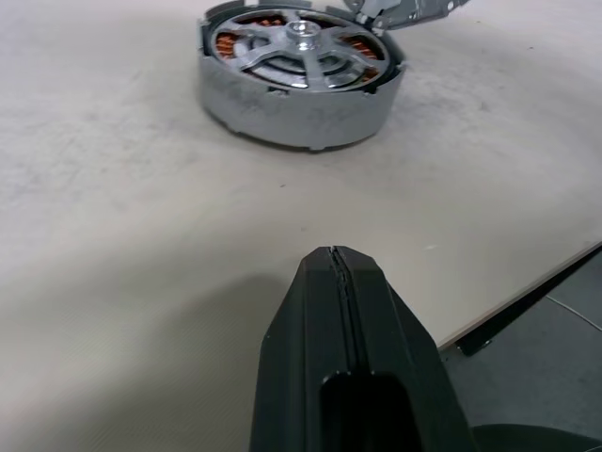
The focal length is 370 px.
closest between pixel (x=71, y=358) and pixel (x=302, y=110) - Pixel (x=71, y=358).
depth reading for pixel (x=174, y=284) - 10.7 cm.
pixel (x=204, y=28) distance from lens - 16.2 cm.
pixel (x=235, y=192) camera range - 13.4 cm.
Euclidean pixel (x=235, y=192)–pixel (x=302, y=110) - 4.2 cm.
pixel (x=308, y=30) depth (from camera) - 16.2 cm.
